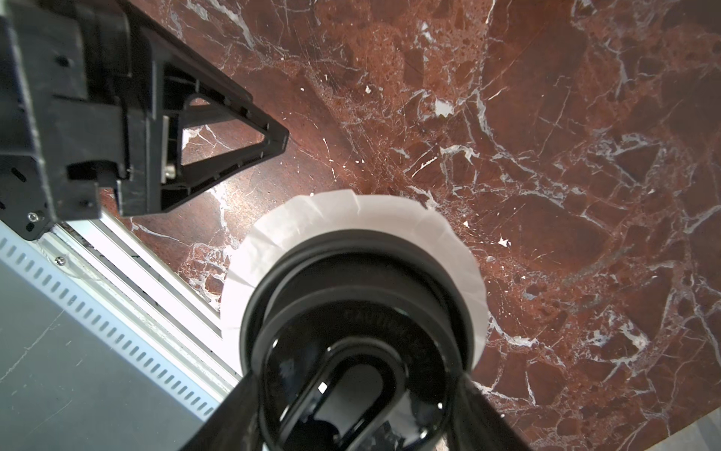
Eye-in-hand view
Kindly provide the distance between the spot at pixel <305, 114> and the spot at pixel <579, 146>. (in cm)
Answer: 29.0 centimetres
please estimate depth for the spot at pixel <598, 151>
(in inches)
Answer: 10.6 inches
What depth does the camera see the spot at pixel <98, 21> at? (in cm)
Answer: 8.9 centimetres
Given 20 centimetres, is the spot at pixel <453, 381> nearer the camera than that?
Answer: yes
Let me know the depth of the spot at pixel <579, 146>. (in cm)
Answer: 26.8 centimetres
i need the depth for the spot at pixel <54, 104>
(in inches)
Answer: 3.1 inches
